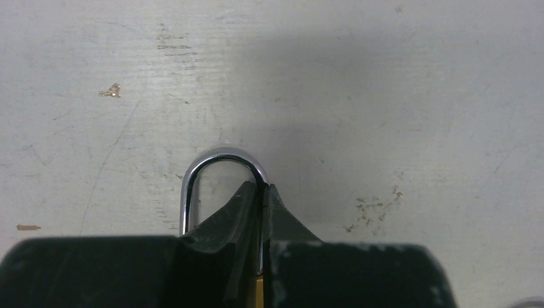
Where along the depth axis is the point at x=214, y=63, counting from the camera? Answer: 13.3 cm.
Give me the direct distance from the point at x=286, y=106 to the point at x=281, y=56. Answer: 2.4 cm.
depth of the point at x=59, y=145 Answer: 14.1 cm.
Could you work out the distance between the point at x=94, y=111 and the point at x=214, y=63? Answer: 6.5 cm.
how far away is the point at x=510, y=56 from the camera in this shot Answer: 13.8 cm.
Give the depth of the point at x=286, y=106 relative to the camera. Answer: 14.0 cm.
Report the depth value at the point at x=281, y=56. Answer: 13.3 cm.
